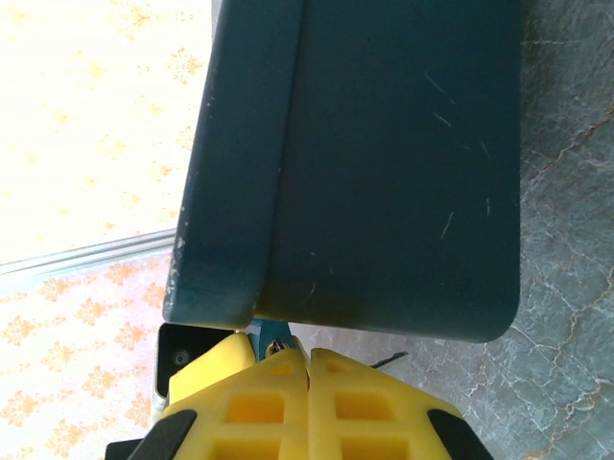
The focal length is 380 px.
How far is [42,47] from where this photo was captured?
44.0cm

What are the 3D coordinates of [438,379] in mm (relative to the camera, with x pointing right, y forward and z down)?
(67, 194, 80)

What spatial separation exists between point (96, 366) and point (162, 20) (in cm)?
60.7

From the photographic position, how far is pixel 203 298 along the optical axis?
0.074 meters

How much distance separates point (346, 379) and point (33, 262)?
0.877 meters

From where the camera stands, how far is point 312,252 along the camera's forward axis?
0.078 m

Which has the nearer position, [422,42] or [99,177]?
[422,42]

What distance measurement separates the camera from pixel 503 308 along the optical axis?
8.8 cm

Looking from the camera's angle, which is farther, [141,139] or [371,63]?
[141,139]

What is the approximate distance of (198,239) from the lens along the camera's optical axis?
72 mm

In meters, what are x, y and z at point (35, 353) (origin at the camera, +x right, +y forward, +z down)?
(-0.507, 0.685, 0.233)

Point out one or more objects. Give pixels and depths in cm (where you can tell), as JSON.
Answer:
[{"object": "key", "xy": [275, 346]}, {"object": "box", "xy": [385, 163], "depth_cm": 8.6}]

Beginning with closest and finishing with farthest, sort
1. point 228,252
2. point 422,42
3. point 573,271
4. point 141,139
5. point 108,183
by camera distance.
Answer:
point 228,252
point 422,42
point 573,271
point 141,139
point 108,183

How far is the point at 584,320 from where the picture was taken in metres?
0.117

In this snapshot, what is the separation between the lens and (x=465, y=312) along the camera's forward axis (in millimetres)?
86

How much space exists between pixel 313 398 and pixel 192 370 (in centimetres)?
7.1

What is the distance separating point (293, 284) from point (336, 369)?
0.022 metres

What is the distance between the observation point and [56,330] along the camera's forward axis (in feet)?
2.337
